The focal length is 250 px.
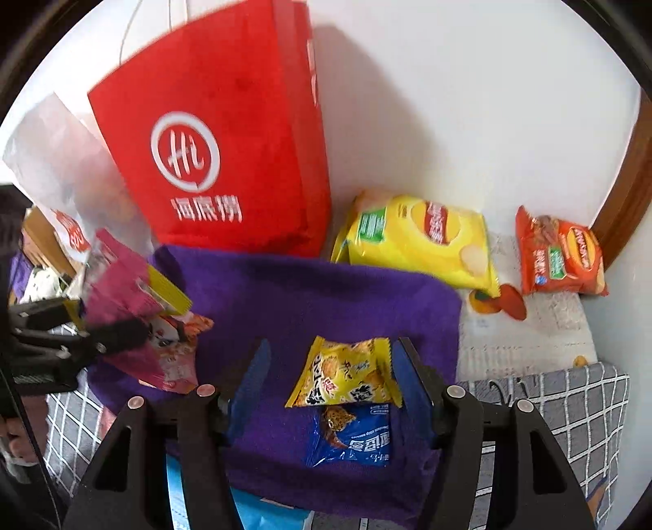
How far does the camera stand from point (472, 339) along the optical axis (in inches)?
8.45

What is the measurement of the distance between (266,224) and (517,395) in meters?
0.29

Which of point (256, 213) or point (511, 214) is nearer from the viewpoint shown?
point (256, 213)

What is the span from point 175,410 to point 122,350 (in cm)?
9.4

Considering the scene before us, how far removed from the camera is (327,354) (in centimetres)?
17.8

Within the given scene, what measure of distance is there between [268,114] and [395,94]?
0.15 m

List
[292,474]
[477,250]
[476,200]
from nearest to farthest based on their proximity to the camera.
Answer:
[292,474], [477,250], [476,200]

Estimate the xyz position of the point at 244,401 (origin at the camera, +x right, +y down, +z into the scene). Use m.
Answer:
(-0.030, 0.043, 0.077)

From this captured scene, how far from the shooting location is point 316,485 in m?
0.14

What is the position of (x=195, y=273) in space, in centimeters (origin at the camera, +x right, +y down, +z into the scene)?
(-16.4, -0.5, 27.4)

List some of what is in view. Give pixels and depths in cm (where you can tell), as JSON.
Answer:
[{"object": "translucent white plastic bag", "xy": [53, 151]}, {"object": "red bag", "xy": [228, 143], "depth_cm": 16.6}, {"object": "grey grid-patterned cloth", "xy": [571, 408]}, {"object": "small yellow snack pouch", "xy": [346, 373], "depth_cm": 15.6}, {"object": "blue cookie pouch", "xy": [353, 440], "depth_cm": 15.4}, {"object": "purple towel", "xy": [326, 294], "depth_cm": 24.9}]

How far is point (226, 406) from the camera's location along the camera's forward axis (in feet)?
0.22

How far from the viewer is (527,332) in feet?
0.70

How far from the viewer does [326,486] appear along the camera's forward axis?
0.452 ft

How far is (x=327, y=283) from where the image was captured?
247mm

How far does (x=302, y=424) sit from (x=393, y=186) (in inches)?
11.05

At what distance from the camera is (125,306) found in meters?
0.12

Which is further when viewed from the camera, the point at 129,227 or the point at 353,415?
the point at 129,227
